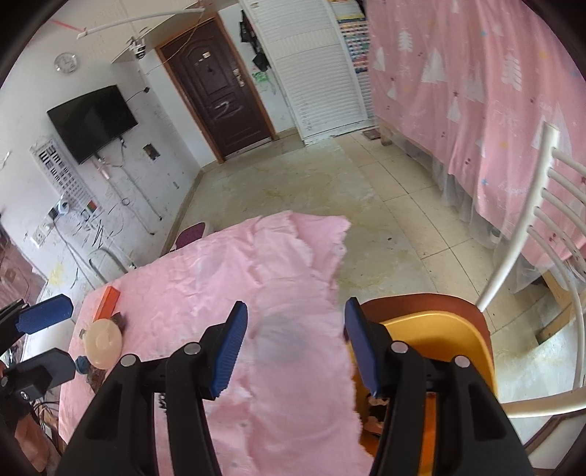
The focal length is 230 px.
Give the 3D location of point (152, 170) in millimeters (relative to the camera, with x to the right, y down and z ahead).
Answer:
(-1430, -803, 1838)

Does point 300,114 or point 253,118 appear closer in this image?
point 300,114

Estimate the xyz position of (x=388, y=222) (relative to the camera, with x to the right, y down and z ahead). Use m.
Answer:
(0.551, -0.161, 1.227)

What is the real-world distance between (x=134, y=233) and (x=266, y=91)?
7.326ft

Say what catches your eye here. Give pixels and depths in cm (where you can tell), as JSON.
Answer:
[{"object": "orange bin", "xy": [440, 337], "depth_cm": 26.0}, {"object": "small blue scrap", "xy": [82, 365]}]

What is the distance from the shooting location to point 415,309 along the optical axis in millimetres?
424

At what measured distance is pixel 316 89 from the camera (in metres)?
1.876

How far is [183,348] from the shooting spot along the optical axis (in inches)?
2.93

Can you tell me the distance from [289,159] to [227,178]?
2.515ft

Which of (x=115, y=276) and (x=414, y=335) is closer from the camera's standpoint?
(x=414, y=335)

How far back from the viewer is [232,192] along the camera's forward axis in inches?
84.33

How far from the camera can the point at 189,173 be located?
101.12 inches

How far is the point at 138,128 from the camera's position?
5.457 ft

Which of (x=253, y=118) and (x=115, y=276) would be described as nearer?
(x=115, y=276)

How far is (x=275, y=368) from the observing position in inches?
6.33

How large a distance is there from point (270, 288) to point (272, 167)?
7.180 feet

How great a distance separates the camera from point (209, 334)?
8.9cm

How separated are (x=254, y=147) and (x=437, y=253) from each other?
2674 mm
